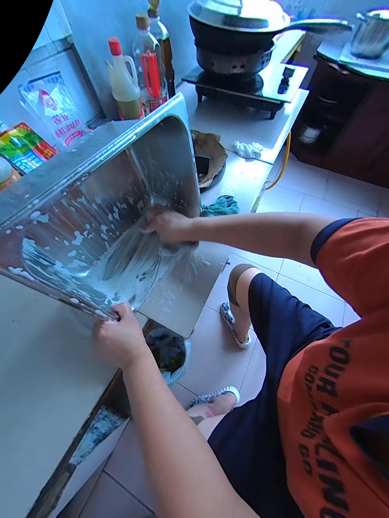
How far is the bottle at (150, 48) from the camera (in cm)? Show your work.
Edge pixels: (139, 13), (155, 100)
Real size: about 26.7 cm
Apparent size = sqrt((155 - 139)^2 + (100 - 13)^2) = 88 px
Focal length: about 180 px
Depth = focal length * real size / apparent size = 180 * 26.7 / 88 = 54.6 cm
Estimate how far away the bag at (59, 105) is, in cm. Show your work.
Edge pixels: (35, 78), (71, 146)
Real size: about 19.6 cm
Apparent size = sqrt((71 - 35)^2 + (146 - 78)^2) = 77 px
Depth = focal length * real size / apparent size = 180 * 19.6 / 77 = 45.8 cm
